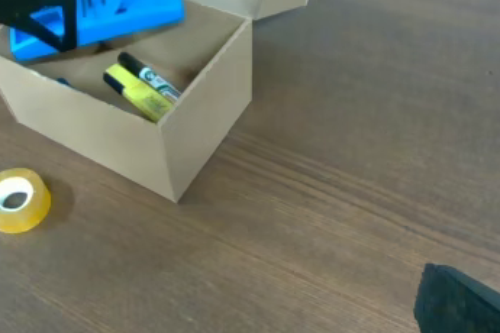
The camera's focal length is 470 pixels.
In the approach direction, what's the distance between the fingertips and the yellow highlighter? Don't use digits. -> thirty-six centimetres
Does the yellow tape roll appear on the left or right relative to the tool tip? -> left
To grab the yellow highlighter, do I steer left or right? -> left
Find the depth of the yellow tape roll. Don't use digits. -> thirty-eight centimetres
